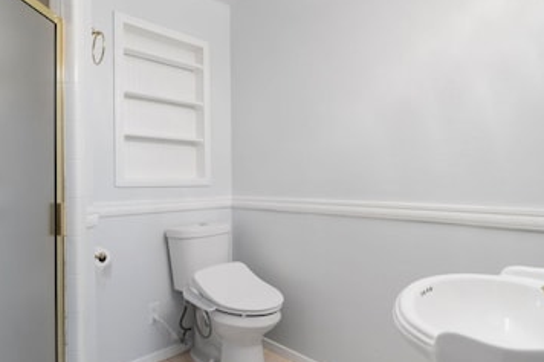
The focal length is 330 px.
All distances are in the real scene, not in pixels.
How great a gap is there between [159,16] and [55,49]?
0.92 meters

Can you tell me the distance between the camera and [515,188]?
120 centimetres

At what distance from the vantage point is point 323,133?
1.75m

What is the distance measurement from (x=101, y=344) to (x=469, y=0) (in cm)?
232

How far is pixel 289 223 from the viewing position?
6.30ft

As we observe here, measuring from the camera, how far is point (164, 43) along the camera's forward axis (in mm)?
2032

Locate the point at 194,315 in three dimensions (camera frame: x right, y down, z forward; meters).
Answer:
(-0.47, 0.80, 1.99)

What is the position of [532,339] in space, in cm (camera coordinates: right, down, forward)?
(62, 37, 80)

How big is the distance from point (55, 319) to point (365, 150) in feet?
4.81

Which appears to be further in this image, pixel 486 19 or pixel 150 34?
pixel 150 34

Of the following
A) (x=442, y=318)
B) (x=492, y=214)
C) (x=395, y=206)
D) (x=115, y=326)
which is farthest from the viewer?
(x=115, y=326)

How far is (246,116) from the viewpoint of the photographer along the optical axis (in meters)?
2.16

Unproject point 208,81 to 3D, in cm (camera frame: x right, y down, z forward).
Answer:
(-43, -67, 215)

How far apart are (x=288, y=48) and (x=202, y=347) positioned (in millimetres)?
1813

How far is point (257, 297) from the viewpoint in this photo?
5.60 feet

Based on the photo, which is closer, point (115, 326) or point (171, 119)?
point (115, 326)

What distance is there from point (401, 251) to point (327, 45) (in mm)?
1093

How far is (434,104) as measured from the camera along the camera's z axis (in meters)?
1.37

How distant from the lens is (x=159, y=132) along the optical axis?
2.01 meters

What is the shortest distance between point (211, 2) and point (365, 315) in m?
2.12

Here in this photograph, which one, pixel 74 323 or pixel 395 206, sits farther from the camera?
pixel 395 206

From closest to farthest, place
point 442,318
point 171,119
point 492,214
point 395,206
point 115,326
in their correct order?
1. point 442,318
2. point 492,214
3. point 395,206
4. point 115,326
5. point 171,119

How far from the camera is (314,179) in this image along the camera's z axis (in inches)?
71.0
